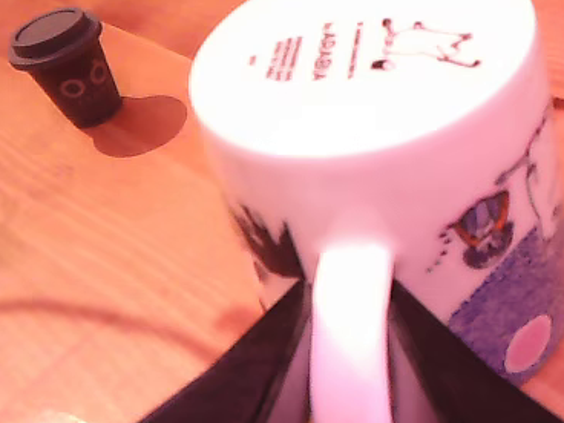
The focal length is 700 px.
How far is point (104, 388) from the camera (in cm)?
19.0
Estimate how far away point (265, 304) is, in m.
0.158
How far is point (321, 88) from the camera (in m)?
0.127
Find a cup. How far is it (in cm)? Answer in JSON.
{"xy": [373, 101], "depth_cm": 12.1}
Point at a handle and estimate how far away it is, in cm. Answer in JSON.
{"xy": [351, 285], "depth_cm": 11.9}
